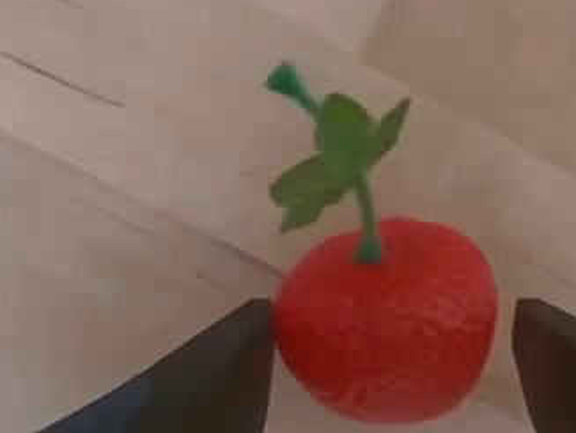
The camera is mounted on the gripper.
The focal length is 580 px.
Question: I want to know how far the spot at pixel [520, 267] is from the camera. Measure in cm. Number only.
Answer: 12.3

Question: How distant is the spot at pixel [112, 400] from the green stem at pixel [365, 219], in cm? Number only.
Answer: 5.7

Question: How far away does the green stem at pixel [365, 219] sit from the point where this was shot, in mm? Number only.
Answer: 108

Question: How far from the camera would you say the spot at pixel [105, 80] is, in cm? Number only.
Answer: 12.4

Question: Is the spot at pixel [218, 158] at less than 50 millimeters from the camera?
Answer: no

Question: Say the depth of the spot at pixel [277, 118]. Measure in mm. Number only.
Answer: 123

